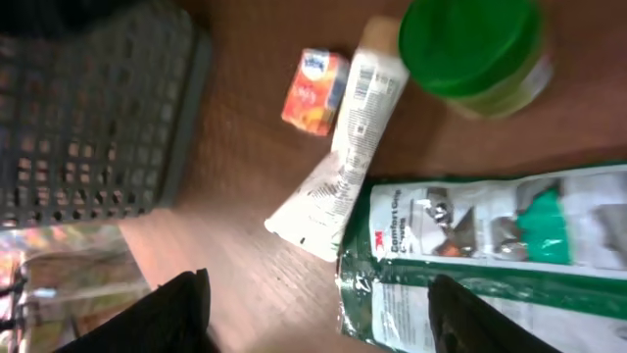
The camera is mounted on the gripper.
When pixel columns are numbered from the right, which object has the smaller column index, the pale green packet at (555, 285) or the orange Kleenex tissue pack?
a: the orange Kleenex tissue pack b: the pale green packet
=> b: the pale green packet
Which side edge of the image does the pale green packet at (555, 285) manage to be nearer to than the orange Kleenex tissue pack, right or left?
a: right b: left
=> a: right
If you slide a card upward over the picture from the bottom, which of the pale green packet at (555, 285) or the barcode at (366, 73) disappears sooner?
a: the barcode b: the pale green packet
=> b: the pale green packet
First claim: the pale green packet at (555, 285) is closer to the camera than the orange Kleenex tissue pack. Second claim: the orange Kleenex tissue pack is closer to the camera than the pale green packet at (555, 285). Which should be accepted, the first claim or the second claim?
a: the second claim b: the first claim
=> b: the first claim
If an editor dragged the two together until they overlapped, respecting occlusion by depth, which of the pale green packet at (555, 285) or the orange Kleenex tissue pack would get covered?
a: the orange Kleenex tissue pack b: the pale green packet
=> a: the orange Kleenex tissue pack
